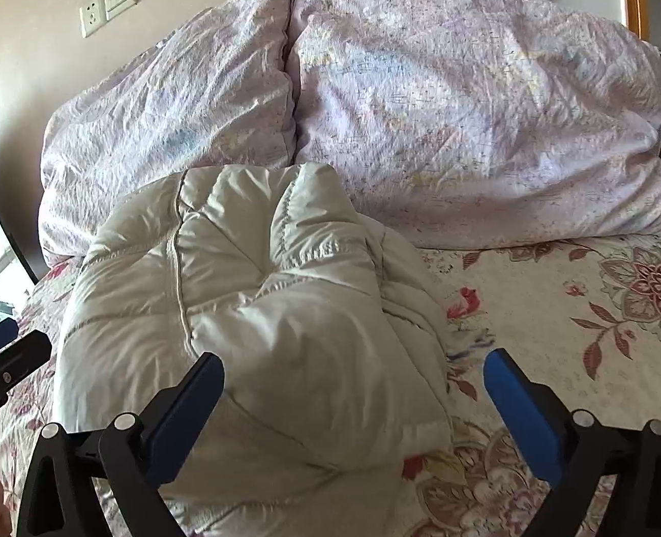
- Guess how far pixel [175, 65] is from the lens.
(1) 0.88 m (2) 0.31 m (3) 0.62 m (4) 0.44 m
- 2
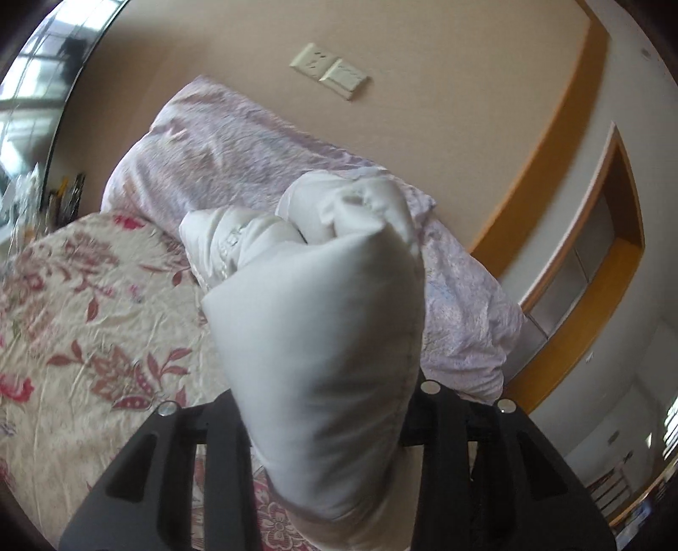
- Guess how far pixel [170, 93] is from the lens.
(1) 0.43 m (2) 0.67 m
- 1
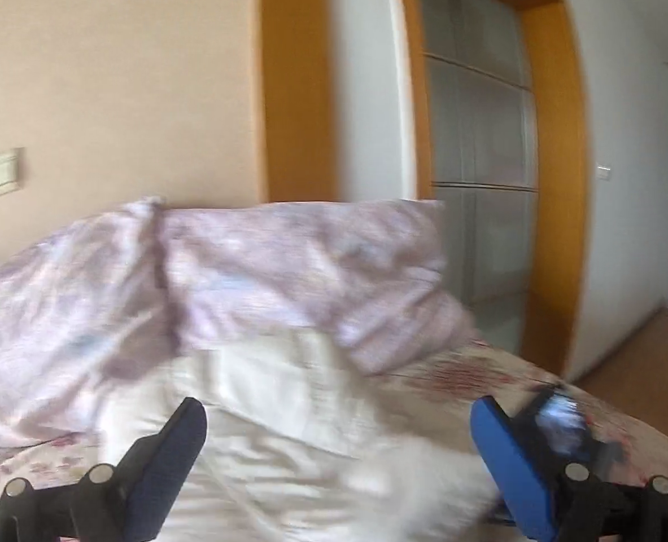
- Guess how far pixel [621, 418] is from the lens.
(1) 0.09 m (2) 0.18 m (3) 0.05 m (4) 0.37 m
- 4
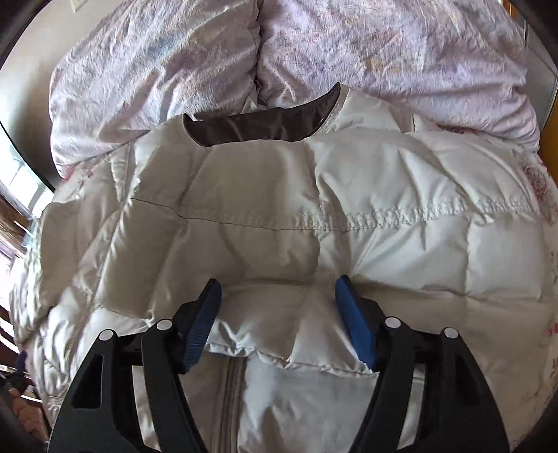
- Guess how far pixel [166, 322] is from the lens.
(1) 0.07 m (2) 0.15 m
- 1
